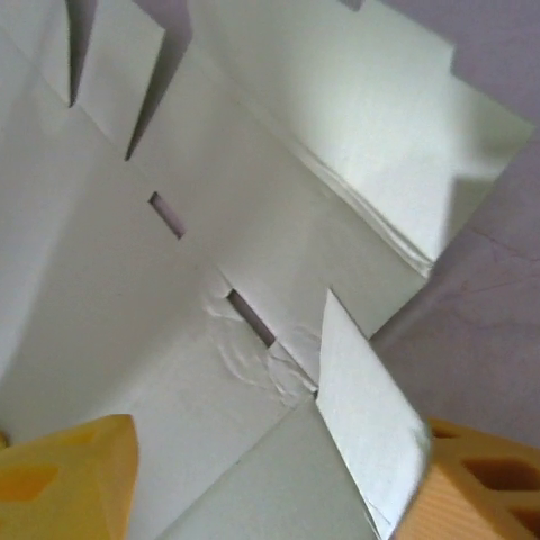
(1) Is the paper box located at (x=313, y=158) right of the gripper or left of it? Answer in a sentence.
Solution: The lateral correction needed for the paper box located at (x=313, y=158) is to the right.
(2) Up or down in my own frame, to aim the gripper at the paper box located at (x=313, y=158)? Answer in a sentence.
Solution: To aim directly at the paper box located at (x=313, y=158), the end effector must shift, in its own frame, up.
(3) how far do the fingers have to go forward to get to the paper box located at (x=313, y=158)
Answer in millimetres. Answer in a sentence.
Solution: Along where the gripper points, the separation between its tips and the paper box located at (x=313, y=158) is 55mm.
